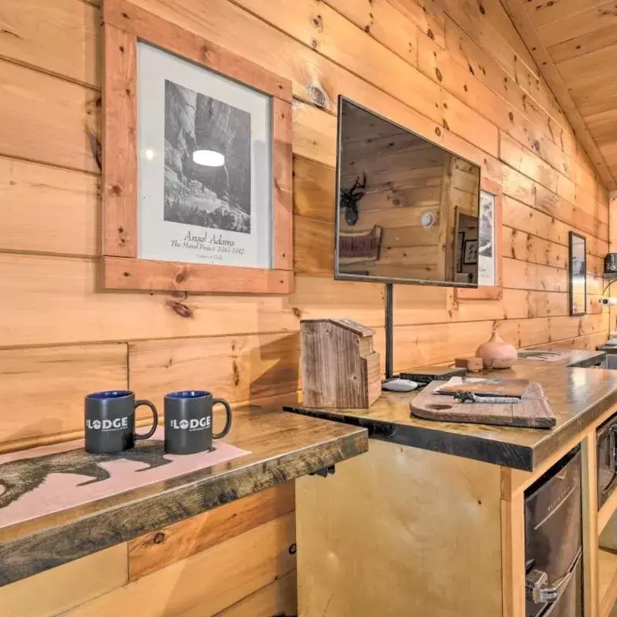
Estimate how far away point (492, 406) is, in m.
1.075
